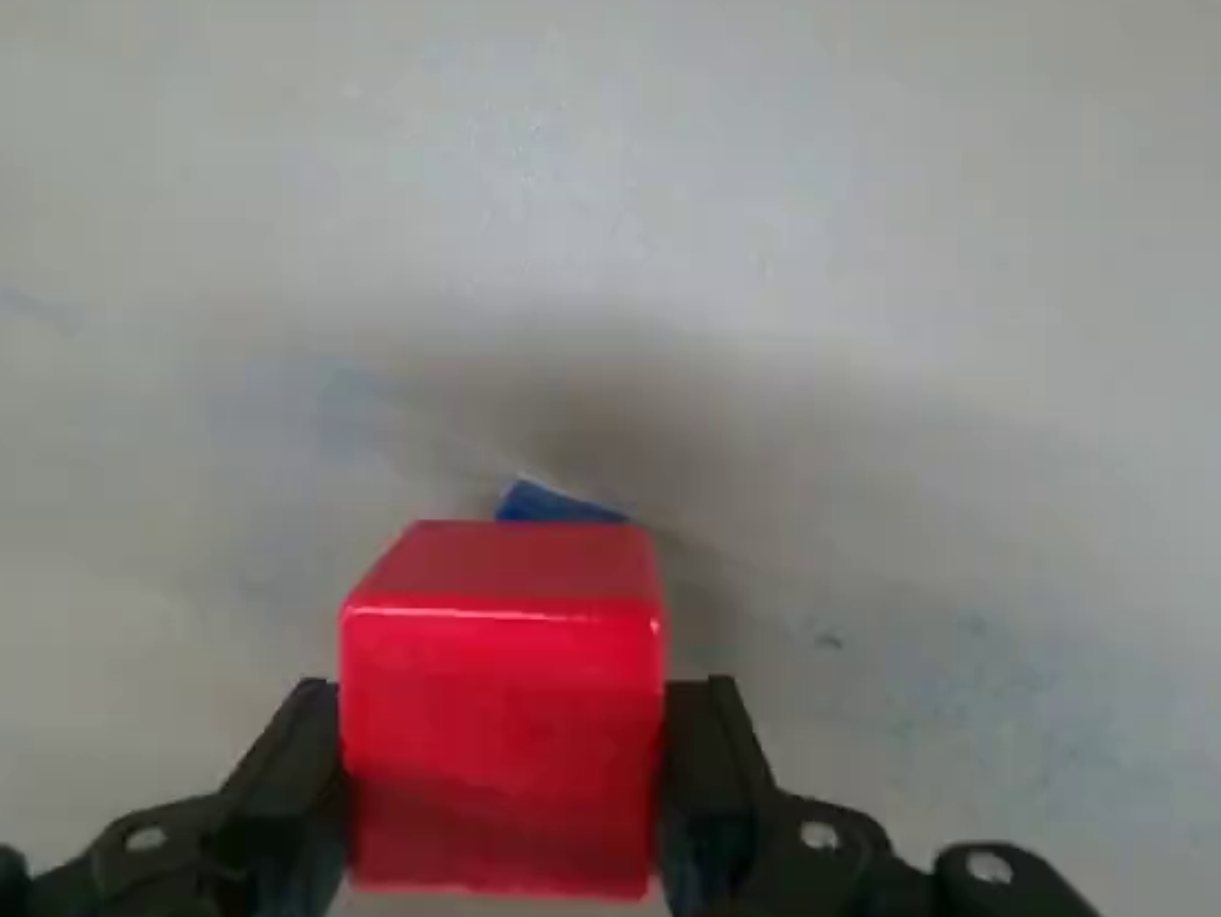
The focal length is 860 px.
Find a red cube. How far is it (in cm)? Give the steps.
Position in the image: (500, 711)
Opposite edges: (338, 684), (664, 696)
Size in pixels = √((664 - 338)² + (696 - 684)²) = 326 px
Physical size ≈ 4.4 cm
Depth = focal length × physical size / size in pixels = 860 × 4.4 / 326 = 11.6 cm
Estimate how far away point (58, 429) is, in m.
0.232
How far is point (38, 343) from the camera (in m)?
0.229
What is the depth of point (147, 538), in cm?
23.6
